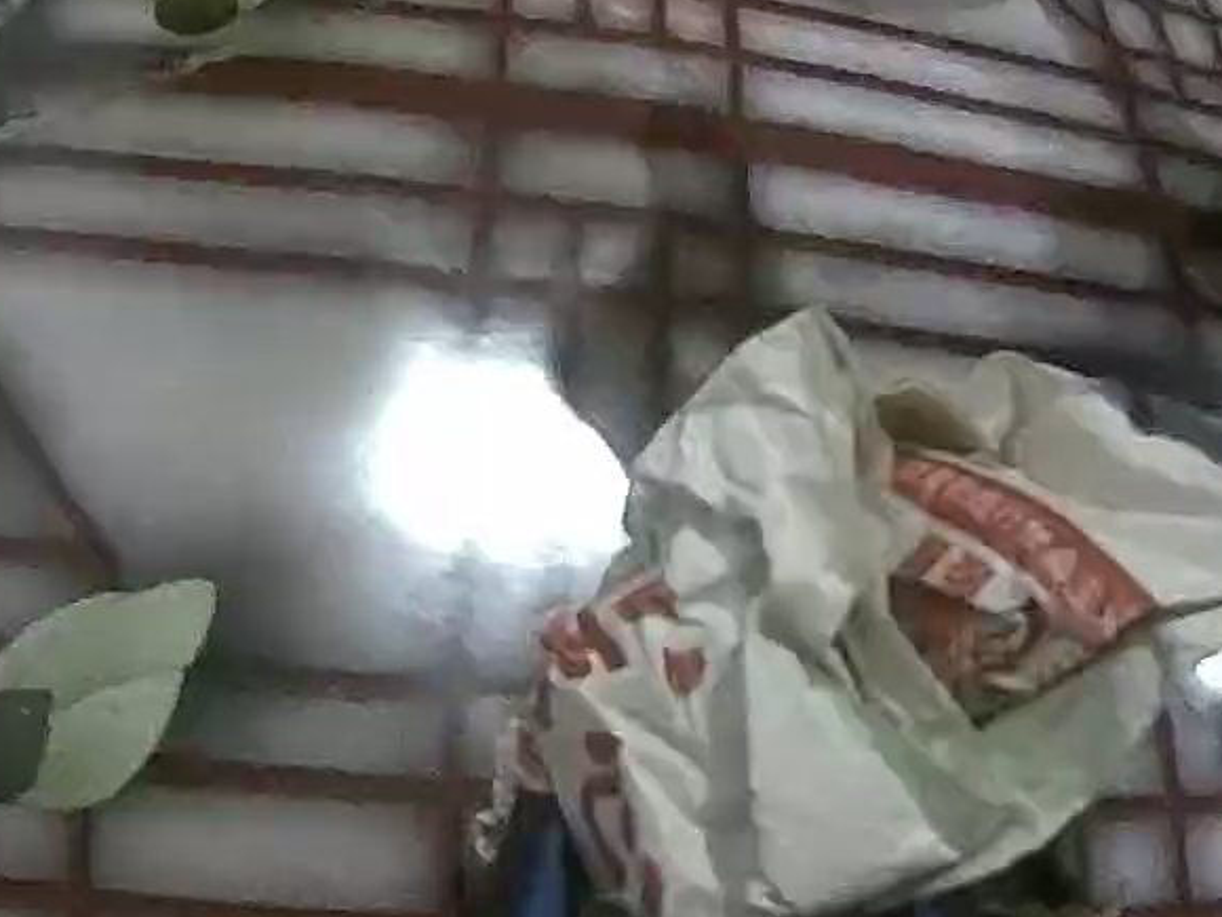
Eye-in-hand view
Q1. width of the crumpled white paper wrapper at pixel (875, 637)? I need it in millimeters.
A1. Approx. 59 mm

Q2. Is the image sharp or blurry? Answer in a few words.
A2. Rather blurry

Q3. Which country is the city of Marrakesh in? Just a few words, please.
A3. Morocco

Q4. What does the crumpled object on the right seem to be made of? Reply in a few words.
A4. Thin paper or a similar wrapper material

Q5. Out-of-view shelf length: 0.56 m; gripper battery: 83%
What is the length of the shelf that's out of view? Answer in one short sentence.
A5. The shelf is 0.56 m long.

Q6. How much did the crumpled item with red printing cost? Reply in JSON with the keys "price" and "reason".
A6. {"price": null, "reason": "The photo doesn't show what it cost."}

